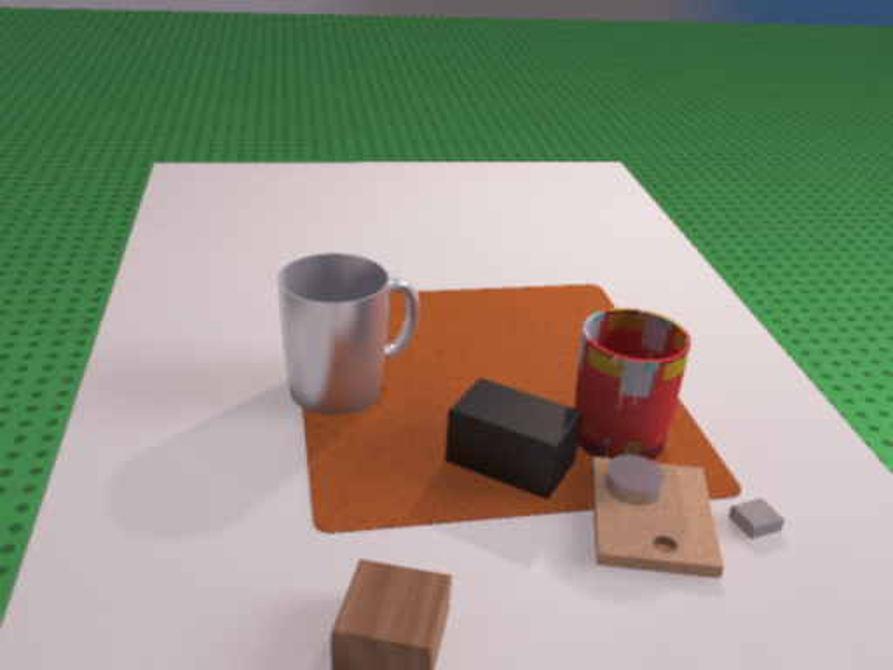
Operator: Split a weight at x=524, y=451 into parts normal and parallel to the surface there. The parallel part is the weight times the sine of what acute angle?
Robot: 90 degrees
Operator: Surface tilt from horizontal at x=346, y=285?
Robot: 89 degrees
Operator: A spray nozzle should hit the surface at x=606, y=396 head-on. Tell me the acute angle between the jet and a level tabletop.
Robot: 2 degrees
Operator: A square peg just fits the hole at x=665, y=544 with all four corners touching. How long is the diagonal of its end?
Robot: 1.4 cm
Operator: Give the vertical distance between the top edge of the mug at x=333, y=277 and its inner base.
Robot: 8.3 cm
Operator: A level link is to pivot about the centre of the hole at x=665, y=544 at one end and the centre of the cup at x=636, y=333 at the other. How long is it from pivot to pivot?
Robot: 11.3 cm
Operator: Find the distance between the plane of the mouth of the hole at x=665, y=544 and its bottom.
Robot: 0.6 cm
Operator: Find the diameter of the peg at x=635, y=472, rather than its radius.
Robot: 3.4 cm
